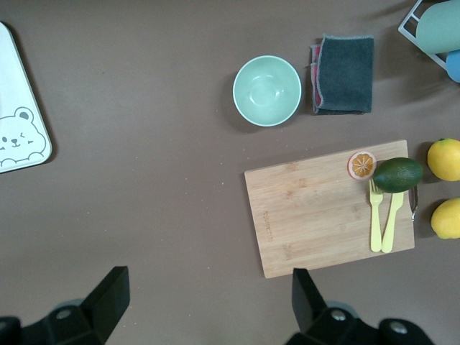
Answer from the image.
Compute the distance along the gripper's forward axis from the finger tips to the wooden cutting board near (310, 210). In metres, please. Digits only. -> 0.396
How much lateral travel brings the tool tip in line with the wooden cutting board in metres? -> 0.176 right
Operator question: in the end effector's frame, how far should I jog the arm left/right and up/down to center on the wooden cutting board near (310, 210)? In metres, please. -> 0.176 right / 0.061 down
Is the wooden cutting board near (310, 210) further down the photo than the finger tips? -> no
